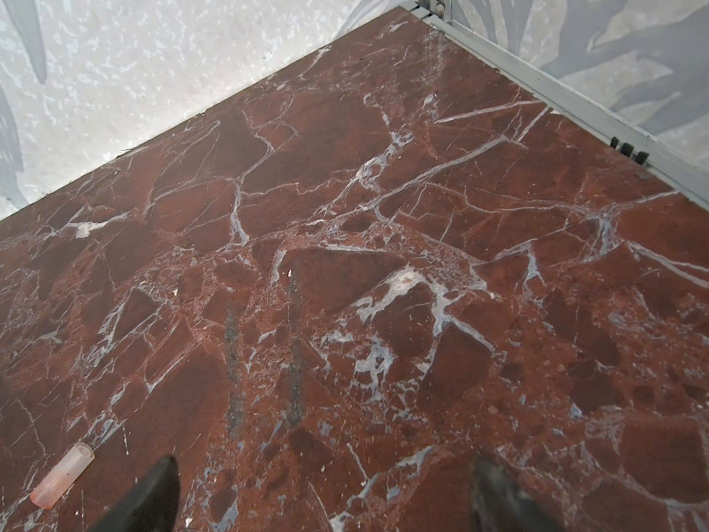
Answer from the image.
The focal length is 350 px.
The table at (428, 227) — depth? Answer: approx. 26.8 cm
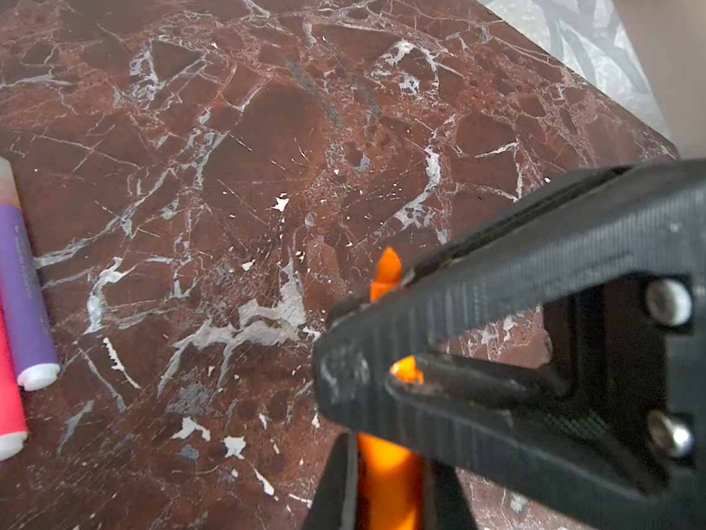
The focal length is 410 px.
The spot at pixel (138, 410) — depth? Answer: approx. 21.8 cm
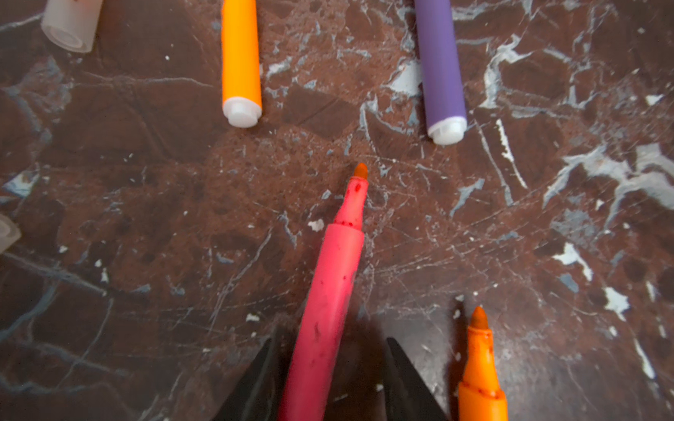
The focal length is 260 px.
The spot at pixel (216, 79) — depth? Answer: approx. 11.7 cm
